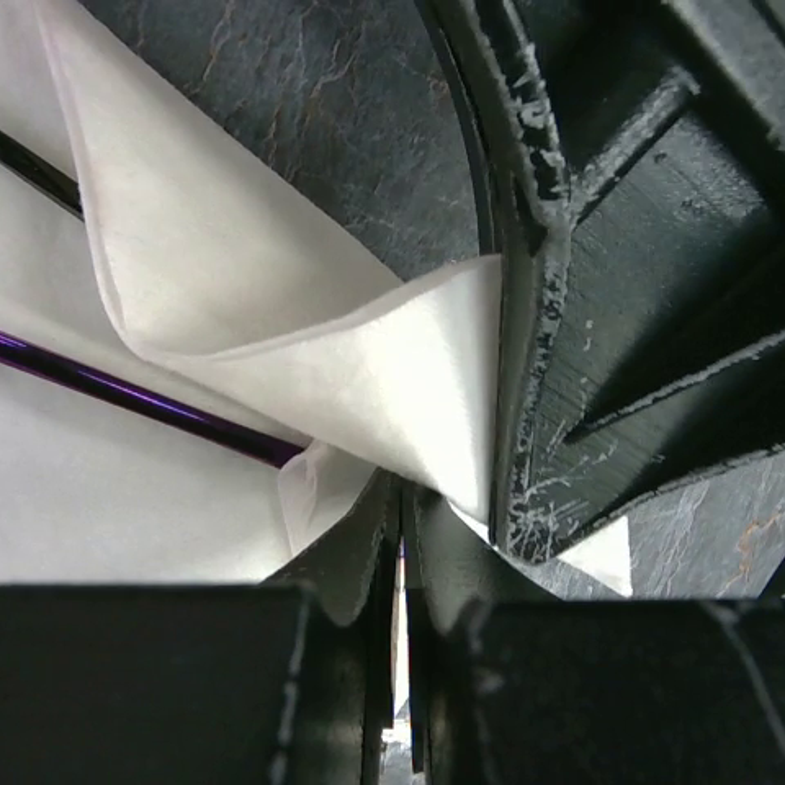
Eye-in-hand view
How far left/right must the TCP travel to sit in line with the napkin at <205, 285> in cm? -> left by 3.0
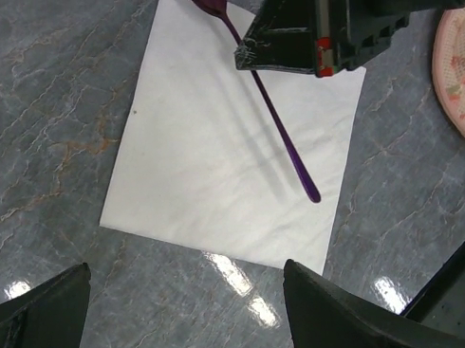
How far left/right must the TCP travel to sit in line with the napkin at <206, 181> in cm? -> right by 1.6
